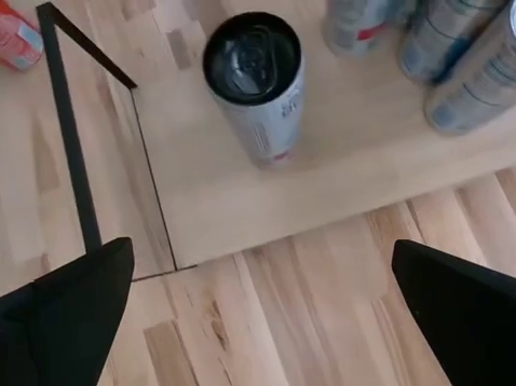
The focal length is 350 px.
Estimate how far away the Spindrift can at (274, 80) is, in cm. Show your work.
Physical span ≈ 5.1 cm
Edge pixels: (220, 108), (304, 66)
Span in the image = √((304 − 220)² + (108 − 66)²) = 94 px
Distance = focal length × physical span ÷ span in the image = 350 × 5.1 ÷ 94 = 19.0 cm
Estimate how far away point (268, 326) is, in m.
0.360
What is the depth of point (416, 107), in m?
0.323
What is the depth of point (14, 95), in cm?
44.6
